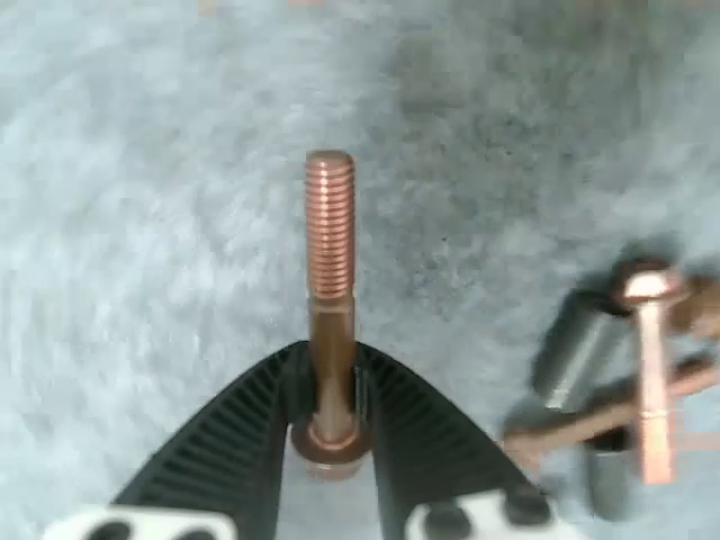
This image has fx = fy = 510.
[request] Quick one: depth of the spot at 207,255? (in centimetres)
[reply] 14.9
[request] Quick one: depth of the spot at 59,441? (in centimetres)
[reply] 17.5
[request] Quick one: depth of the spot at 484,365? (in centimetres)
[reply] 16.9
[request] Quick one: depth of the spot at 34,35? (in centimetres)
[reply] 12.4
[request] Quick one: depth of the spot at 597,333? (in centimetres)
[reply] 14.6
[request] Quick one: depth of the spot at 119,437? (in centimetres)
[reply] 17.5
[request] Compute the norm of the vector from the spot at 59,441 to the spot at 597,333. (in centimetres)
[reply] 17.9
[request] How far is the spot at 522,338 from me, looking through this camera? (in centimetres)
[reply] 16.5
